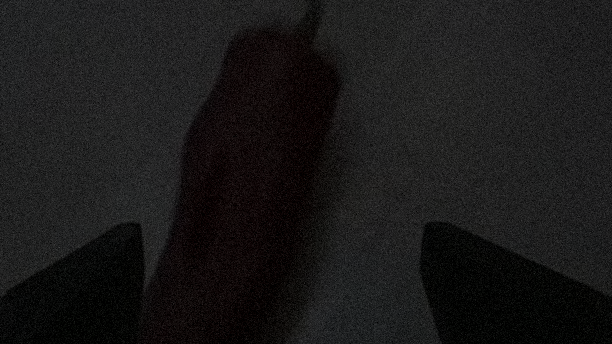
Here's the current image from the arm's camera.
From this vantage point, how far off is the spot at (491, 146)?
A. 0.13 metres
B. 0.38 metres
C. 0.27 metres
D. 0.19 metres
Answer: D
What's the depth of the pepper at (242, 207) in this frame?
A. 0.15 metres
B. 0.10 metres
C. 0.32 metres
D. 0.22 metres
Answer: A
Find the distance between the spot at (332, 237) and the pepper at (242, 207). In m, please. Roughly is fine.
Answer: 0.04 metres
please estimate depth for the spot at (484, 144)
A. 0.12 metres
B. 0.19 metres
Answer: B
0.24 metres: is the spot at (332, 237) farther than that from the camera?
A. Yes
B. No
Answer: B
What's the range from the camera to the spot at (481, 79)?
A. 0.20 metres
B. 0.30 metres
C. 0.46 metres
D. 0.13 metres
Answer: A
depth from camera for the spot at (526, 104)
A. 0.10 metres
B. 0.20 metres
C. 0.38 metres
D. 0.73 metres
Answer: B
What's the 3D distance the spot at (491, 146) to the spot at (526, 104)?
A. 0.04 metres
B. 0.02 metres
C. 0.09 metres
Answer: B
